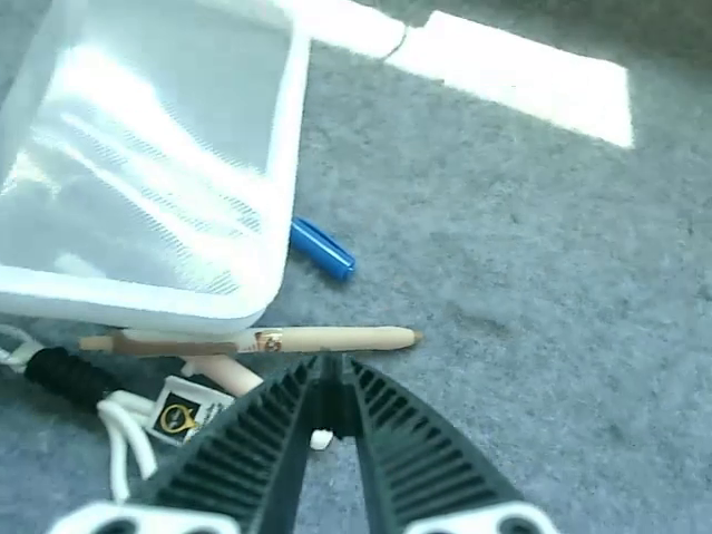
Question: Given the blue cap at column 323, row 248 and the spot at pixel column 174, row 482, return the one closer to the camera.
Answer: The spot at pixel column 174, row 482.

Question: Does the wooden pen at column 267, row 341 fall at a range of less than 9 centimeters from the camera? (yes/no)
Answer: No.

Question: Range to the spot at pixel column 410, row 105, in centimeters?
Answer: Approx. 30 centimeters.

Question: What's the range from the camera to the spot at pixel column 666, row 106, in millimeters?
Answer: Approx. 335 millimeters.

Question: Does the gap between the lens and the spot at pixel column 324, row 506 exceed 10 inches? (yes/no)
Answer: No.

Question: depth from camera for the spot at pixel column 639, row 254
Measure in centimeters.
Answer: Approx. 28 centimeters.

